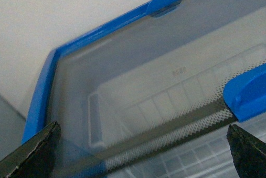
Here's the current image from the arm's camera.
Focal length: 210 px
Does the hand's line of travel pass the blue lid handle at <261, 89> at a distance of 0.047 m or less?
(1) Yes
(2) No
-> 2
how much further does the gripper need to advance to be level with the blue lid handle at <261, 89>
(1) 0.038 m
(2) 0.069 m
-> 2
